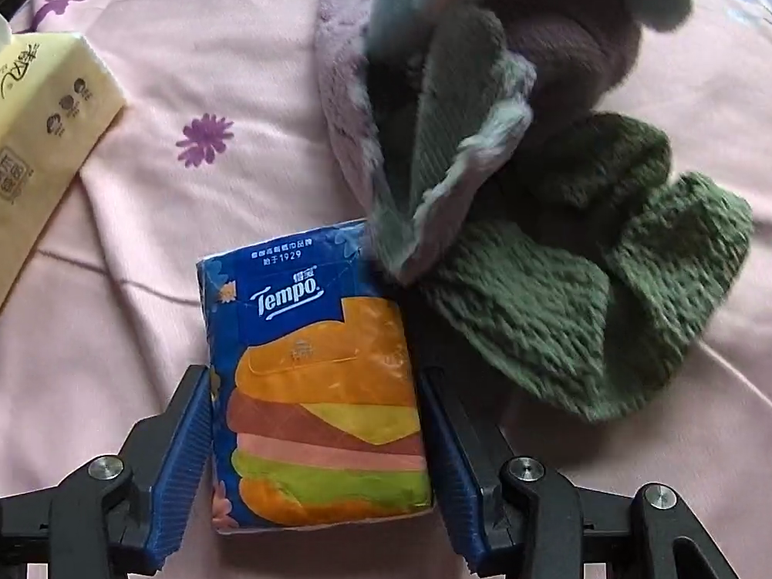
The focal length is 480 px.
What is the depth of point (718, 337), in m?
0.10
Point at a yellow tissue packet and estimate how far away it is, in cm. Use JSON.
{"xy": [13, 160], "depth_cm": 15.3}
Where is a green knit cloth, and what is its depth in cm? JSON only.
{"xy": [591, 268], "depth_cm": 10.1}
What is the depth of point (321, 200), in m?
0.15
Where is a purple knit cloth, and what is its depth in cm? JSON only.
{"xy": [345, 60], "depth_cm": 12.4}
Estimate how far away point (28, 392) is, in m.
0.15
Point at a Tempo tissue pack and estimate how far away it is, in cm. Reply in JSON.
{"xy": [321, 384], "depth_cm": 10.0}
